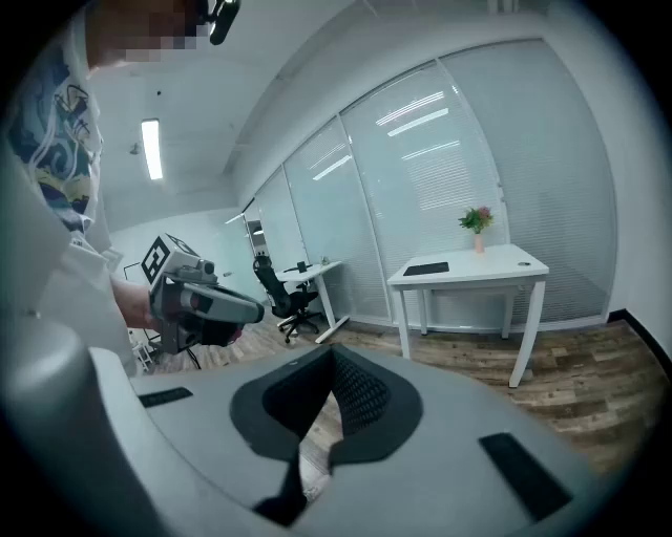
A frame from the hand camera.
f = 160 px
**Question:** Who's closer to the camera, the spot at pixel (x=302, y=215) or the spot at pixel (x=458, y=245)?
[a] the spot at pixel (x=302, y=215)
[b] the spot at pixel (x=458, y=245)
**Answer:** [b]

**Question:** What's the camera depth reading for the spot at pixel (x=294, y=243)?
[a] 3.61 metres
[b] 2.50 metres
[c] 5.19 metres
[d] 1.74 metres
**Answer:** [b]

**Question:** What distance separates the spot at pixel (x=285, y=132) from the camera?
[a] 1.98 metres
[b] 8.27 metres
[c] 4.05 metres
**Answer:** [a]

